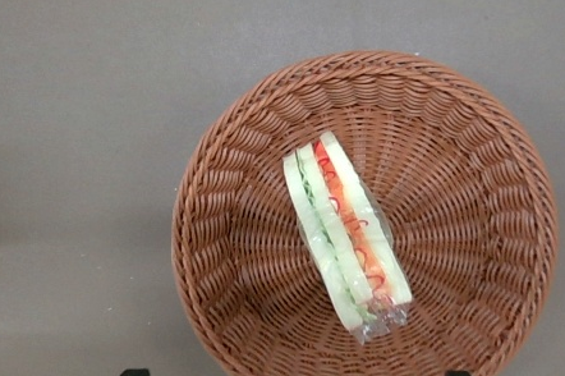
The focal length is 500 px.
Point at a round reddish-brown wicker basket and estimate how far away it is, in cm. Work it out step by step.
Pixel: (450, 164)
Edges: (173, 237), (556, 237)
Apparent size = 556 − 173 = 383 px
True size ≈ 28.9 cm
Distance = focal length × true size / apparent size = 500 × 28.9 / 383 = 37.7 cm
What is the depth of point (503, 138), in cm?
36.0
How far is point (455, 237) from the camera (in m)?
0.414
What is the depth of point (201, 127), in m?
0.409
